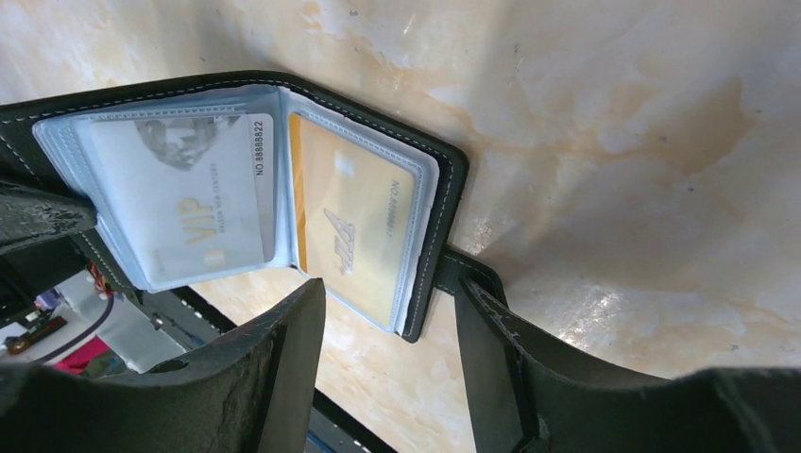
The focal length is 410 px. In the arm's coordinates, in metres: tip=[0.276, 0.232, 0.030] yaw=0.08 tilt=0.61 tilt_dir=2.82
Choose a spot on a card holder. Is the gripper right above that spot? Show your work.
Card holder: at (426, 162)
Going straight down, the gripper lands at: (403, 270)
Gap right in the picture ≈ 0.008 m
Gap up in the picture ≈ 0.048 m
Picture right, in the arm's axes = (cos(yaw), sin(yaw)) = (cos(0.08), sin(0.08)) = (0.997, 0.080)
Picture up, in the arm's axes = (-sin(yaw), cos(yaw)) = (-0.080, 0.997)
Move = gap right × picture right + gap up × picture up = 0.008 × (0.997, 0.080) + 0.048 × (-0.080, 0.997) = (0.004, 0.048) m
New position = tip + move = (0.276, 0.232) + (0.004, 0.048) = (0.280, 0.280) m
Distance to move = √(0.004² + 0.048²) = 0.048 m
Lined up (within 0.02 m)? 0.048 ≥ 0.02, so no
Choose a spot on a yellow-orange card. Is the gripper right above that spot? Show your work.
Yellow-orange card: at (354, 189)
Going straight down, the gripper lands at: (403, 270)
Gap right in the picture ≈ -0.021 m
Gap up in the picture ≈ 0.030 m
Picture right, in the arm's axes = (cos(yaw), sin(yaw)) = (cos(0.08), sin(0.08)) = (0.997, 0.080)
Picture up, in the arm's axes = (-sin(yaw), cos(yaw)) = (-0.080, 0.997)
Move = gap right × picture right + gap up × picture up = -0.021 × (0.997, 0.080) + 0.030 × (-0.080, 0.997) = (-0.023, 0.028) m
New position = tip + move = (0.276, 0.232) + (-0.023, 0.028) = (0.253, 0.260) m
Distance to move = √((-0.023)² + 0.028²) = 0.036 m
Lined up (within 0.02 m)? 0.036 ≥ 0.02, so no
